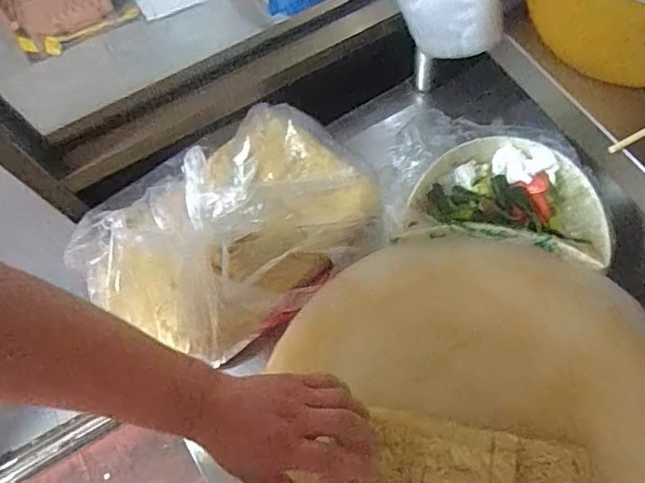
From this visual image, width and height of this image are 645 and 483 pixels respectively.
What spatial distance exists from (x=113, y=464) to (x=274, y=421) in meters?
1.16

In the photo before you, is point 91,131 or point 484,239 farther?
point 91,131

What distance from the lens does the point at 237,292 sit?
0.63 meters

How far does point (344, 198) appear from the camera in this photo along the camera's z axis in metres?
0.67

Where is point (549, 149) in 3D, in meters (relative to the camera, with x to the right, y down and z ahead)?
(0.285, -0.116, 0.644)

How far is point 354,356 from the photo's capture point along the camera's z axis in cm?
59.5

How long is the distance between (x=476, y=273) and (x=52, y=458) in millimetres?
1296

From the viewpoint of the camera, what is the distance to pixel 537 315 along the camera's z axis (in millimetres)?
572

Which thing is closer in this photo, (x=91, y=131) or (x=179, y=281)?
(x=179, y=281)

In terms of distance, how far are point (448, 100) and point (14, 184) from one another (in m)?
0.58

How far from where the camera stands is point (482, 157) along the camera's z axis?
688 mm

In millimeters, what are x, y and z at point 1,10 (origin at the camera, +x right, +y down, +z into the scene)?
(-1083, -786, 1946)

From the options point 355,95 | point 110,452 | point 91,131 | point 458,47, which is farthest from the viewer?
point 110,452

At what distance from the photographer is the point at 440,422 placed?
1.616ft

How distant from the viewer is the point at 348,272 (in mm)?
628

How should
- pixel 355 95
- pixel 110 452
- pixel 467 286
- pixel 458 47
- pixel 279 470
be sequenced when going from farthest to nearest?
1. pixel 110 452
2. pixel 355 95
3. pixel 467 286
4. pixel 458 47
5. pixel 279 470

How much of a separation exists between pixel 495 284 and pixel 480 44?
26.2 cm

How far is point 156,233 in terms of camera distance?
613mm

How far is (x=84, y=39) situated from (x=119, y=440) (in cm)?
146.4

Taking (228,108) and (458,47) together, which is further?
(228,108)

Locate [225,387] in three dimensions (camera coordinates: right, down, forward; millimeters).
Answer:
(-83, 127, 468)

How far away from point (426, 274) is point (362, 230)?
98mm

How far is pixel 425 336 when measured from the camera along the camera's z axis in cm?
59.1
